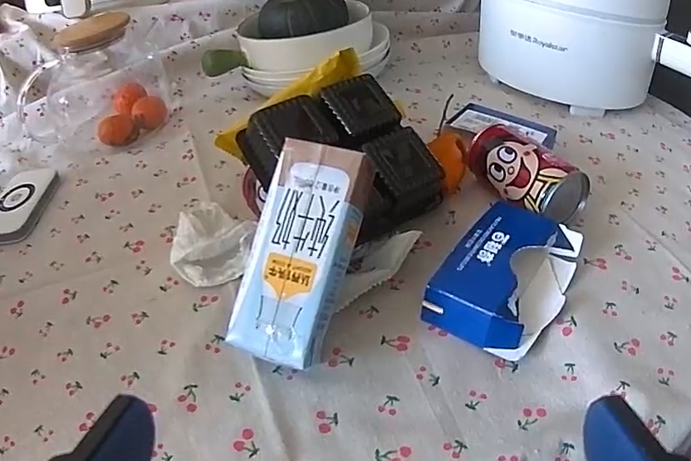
The torn blue biscuit box at pixel <497, 291> — how wide is it in reality in inches?
Answer: The breadth of the torn blue biscuit box at pixel <497, 291> is about 3.1 in.
Hey, which is nearer the camera, the red cartoon-print can at pixel <529, 175> or the torn blue biscuit box at pixel <497, 291>?
Answer: Measured from the camera, the closer of the red cartoon-print can at pixel <529, 175> and the torn blue biscuit box at pixel <497, 291> is the torn blue biscuit box.
